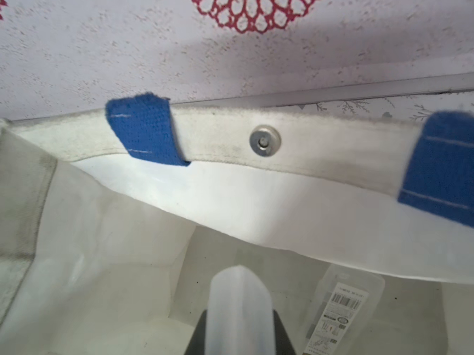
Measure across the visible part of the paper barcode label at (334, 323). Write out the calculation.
Physical span ≈ 2.7 cm
Edge pixels: (320, 315), (346, 331)
Span in pixels = √((346 - 320)² + (331 - 315)²) = 31 px
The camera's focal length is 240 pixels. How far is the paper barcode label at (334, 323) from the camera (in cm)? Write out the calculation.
Distance from the camera = focal length × physical span / span in pixels = 240 × 2.7 / 31 = 20.9 cm
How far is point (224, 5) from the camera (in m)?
0.269
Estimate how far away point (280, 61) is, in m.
0.333
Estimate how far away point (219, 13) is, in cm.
27.9
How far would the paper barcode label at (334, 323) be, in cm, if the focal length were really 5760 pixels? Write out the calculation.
Distance from the camera = focal length × physical span / span in pixels = 5760 × 2.7 / 31 = 501.7 cm
